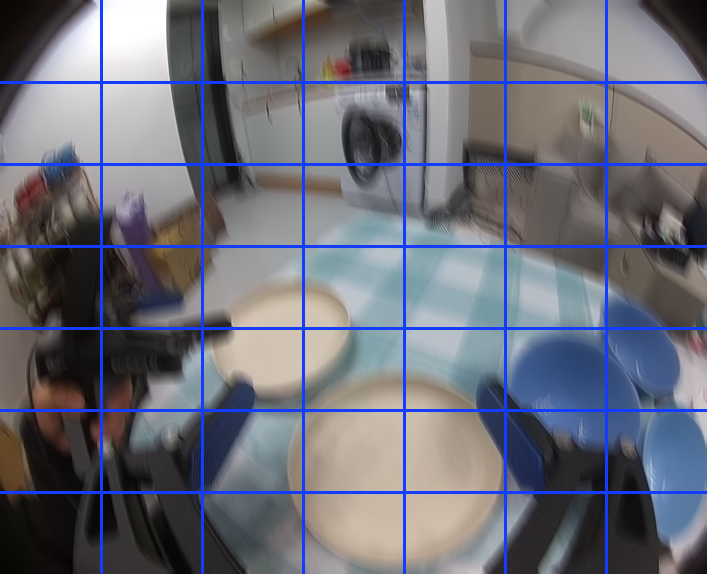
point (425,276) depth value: 45.5 centimeters
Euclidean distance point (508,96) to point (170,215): 234.3 centimeters
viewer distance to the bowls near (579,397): 22.7 centimeters
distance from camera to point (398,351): 34.5 centimeters
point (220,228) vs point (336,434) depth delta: 135.6 centimeters
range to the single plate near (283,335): 37.0 centimeters
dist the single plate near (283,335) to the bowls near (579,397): 39.5 centimeters
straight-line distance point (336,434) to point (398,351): 13.6 centimeters
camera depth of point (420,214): 164.5 centimeters
